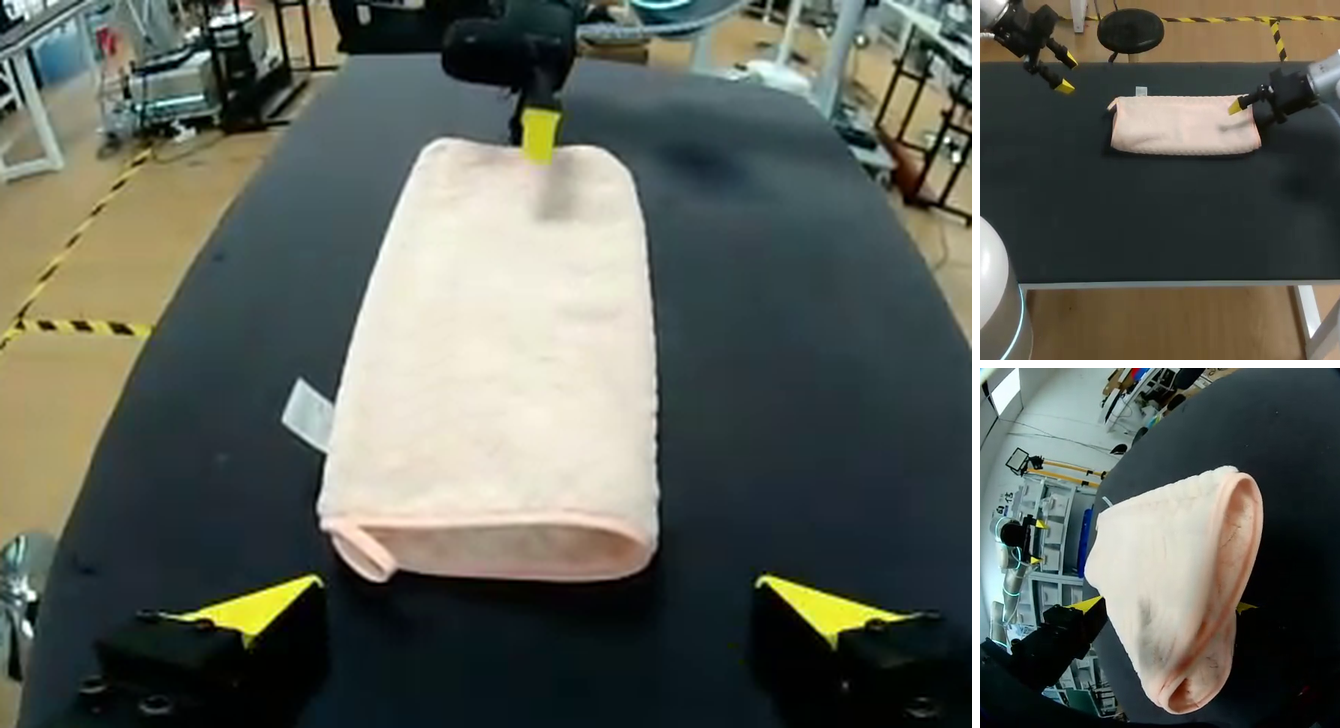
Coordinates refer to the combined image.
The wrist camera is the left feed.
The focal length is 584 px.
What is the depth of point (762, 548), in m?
0.296
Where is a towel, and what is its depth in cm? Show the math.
Pixel: (506, 375)
Opposite edges: (347, 357), (655, 357)
Size in the image = 655 - 347 = 308 px
Actual size ≈ 17.5 cm
Distance = focal length * actual size / size in the image = 584 * 17.5 / 308 = 33.2 cm
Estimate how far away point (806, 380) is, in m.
0.374
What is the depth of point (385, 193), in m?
0.484
